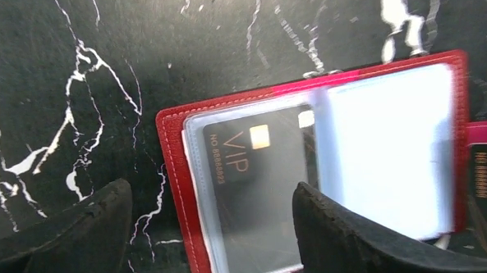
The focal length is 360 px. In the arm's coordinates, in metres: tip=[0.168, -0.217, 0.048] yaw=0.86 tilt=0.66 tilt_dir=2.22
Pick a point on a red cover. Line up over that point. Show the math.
Red cover: at (170, 119)
Spot straight below the gripper: (204, 173)
Gap right in the picture ~ -0.015 m
Gap up in the picture ~ 0.025 m
Picture right, in the arm's axes = (cos(yaw), sin(yaw)) = (cos(0.86), sin(0.86)) = (0.652, 0.758)
Picture up, in the arm's axes = (-sin(yaw), cos(yaw)) = (-0.758, 0.652)
Move = gap right * picture right + gap up * picture up = -0.015 * (0.652, 0.758) + 0.025 * (-0.758, 0.652) = (-0.029, 0.005) m
New position = tip + move = (0.168, -0.217) + (-0.029, 0.005) = (0.139, -0.212) m
Distance to move = sqrt((-0.029)**2 + 0.005**2) = 0.029 m
Lined up to begin with (within 0.02 m)? 0.029 >= 0.02, so no
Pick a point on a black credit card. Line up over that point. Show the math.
Black credit card: at (259, 145)
Spot straight below the gripper: (204, 173)
Gap right in the picture ~ 0.027 m
Gap up in the picture ~ 0.013 m
Picture right, in the arm's axes = (cos(yaw), sin(yaw)) = (cos(0.86), sin(0.86)) = (0.652, 0.758)
Picture up, in the arm's axes = (-sin(yaw), cos(yaw)) = (-0.758, 0.652)
Move = gap right * picture right + gap up * picture up = 0.027 * (0.652, 0.758) + 0.013 * (-0.758, 0.652) = (0.008, 0.029) m
New position = tip + move = (0.168, -0.217) + (0.008, 0.029) = (0.176, -0.188) m
Distance to move = sqrt(0.008**2 + 0.029**2) = 0.030 m
Lined up to begin with (within 0.02 m)? 0.030 >= 0.02, so no
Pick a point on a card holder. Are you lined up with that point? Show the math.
Card holder: at (291, 123)
Spot straight below the gripper: (204, 173)
Gap right in the picture ~ 0.042 m
Gap up in the picture ~ 0.023 m
Picture right, in the arm's axes = (cos(yaw), sin(yaw)) = (cos(0.86), sin(0.86)) = (0.652, 0.758)
Picture up, in the arm's axes = (-sin(yaw), cos(yaw)) = (-0.758, 0.652)
Move = gap right * picture right + gap up * picture up = 0.042 * (0.652, 0.758) + 0.023 * (-0.758, 0.652) = (0.010, 0.047) m
New position = tip + move = (0.168, -0.217) + (0.010, 0.047) = (0.178, -0.170) m
Distance to move = sqrt(0.010**2 + 0.047**2) = 0.048 m
Lined up (within 0.02 m)? 0.048 >= 0.02, so no
